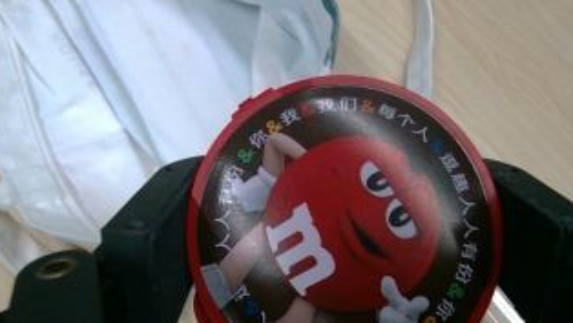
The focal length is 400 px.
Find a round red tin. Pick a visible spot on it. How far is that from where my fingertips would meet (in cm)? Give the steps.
Where the fingertips would meet: pixel (333, 179), depth ≈ 11.2 cm
Round red tin: pixel (342, 229), depth ≈ 7.7 cm
Forward = object depth - fingertip depth = 7.7 - 11.2 = -3.5 cm
Right of the fingertips ≈ -0.1 cm
Down from the fingertips ≈ 0.8 cm
Total distance = sqrt(forward^2 + right^2 + down^2) = sqrt((-3.5)^2 + (-0.1)^2 + 0.8^2) = 3.6 cm
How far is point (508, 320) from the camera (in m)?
0.287
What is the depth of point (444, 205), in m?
0.078
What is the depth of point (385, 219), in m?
0.078
